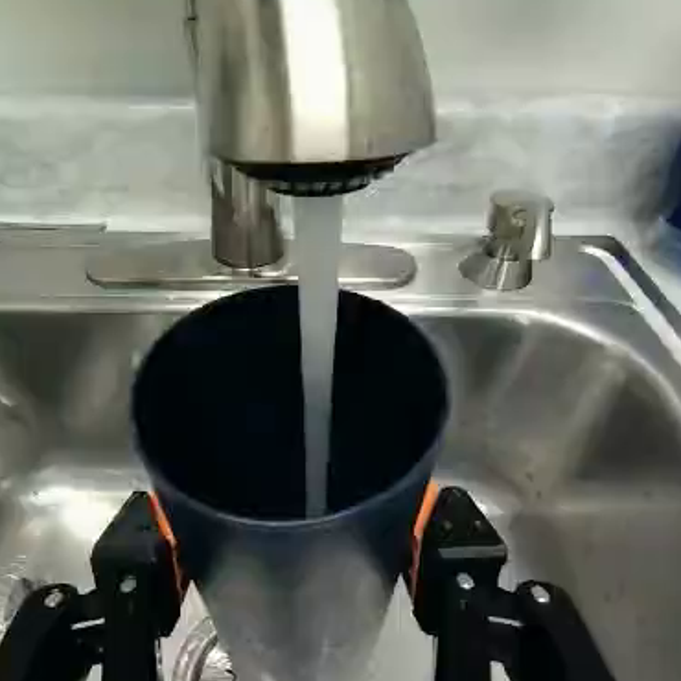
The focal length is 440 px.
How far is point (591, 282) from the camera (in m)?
0.33
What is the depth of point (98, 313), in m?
0.32
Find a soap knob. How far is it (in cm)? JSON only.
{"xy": [514, 236], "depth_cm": 30.8}
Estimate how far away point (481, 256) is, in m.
0.33
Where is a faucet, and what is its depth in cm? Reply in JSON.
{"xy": [313, 61], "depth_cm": 8.3}
